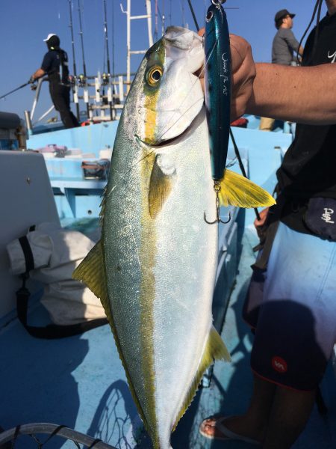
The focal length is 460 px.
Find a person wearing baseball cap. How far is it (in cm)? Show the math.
Position in the image: (283, 51)
Edges: (268, 130), (289, 12)
Size in the image = √((289 - 268)² + (130 - 12)²) = 120 px
True size ≈ 129.1 cm
Distance = focal length · true size / size in the image = 460 · 129.1 / 120 = 494.9 cm
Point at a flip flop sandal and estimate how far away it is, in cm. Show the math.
Position in the image: (225, 432)
Edges: (201, 423), (260, 444)
Size in the image = √((260 - 201)² + (444 - 423)²) = 63 px
True size ≈ 21.4 cm
Distance = focal length · true size / size in the image = 460 · 21.4 / 63 = 156.3 cm
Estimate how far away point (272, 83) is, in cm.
103.1
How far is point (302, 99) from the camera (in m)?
1.035
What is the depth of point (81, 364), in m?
1.810
